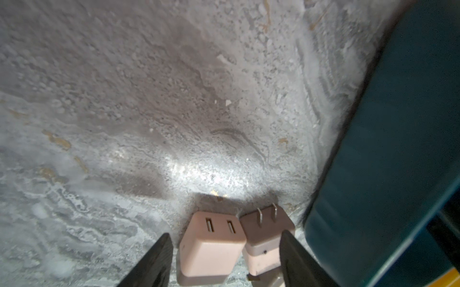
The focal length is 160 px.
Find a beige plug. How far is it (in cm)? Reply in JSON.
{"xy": [213, 242], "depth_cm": 10.5}
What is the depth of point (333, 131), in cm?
12.9
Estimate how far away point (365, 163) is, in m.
0.115
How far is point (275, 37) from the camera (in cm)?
8.7
